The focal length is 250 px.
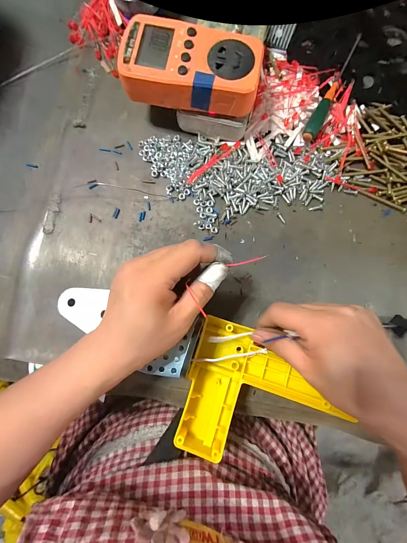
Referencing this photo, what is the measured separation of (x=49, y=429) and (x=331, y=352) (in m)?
0.21

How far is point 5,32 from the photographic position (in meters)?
0.28

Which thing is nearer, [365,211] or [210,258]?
[210,258]

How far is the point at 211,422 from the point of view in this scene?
0.23 metres

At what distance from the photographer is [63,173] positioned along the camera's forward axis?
0.27 meters

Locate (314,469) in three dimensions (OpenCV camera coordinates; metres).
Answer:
(0.144, 0.257, 0.324)

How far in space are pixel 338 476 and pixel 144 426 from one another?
1012 mm

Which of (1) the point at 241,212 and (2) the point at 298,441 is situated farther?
(2) the point at 298,441

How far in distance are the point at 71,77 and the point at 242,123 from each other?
208 mm

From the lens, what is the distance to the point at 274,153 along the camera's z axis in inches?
11.12

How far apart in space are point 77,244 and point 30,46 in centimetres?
24.7

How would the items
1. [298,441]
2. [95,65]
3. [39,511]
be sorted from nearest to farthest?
[39,511] → [95,65] → [298,441]

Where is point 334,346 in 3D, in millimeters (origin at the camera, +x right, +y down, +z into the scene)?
(88, 51, 167)

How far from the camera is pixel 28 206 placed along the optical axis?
261 mm

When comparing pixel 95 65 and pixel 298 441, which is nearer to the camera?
pixel 95 65

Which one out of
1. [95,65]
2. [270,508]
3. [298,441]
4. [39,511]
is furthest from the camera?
[298,441]

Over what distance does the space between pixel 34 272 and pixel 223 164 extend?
0.734ft

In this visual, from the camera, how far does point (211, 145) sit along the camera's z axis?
0.909ft

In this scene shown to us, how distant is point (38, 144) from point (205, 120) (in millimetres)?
185

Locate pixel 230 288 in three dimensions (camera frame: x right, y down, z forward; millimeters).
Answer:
(28, 18, 260)

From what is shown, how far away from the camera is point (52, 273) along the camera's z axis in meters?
0.25

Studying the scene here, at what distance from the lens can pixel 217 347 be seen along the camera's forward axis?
24.7cm

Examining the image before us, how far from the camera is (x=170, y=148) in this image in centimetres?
27.5
